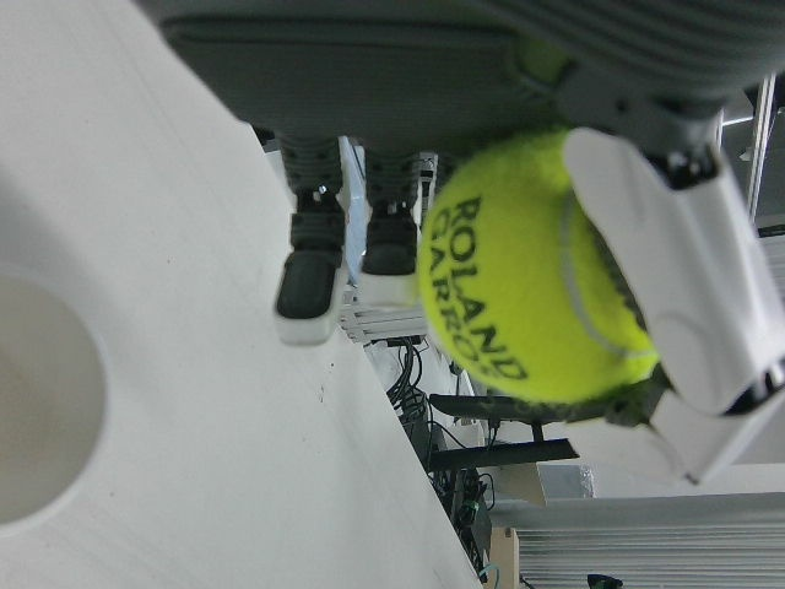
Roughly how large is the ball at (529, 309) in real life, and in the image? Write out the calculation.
Actual span ~ 5.6 cm
Opposite edges: (468, 162), (569, 402)
Span in the image = sqrt((569 - 468)**2 + (402 - 162)**2) = 260 px
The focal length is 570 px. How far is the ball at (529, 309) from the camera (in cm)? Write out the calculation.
Distance = focal length * actual span / span in the image = 570 * 5.6 / 260 = 12.3 cm
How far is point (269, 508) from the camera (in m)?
0.516
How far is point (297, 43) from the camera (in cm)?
8.4
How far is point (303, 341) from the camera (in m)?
0.171
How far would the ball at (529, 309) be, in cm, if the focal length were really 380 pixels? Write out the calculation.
Distance = focal length * actual span / span in the image = 380 * 5.6 / 260 = 8.2 cm
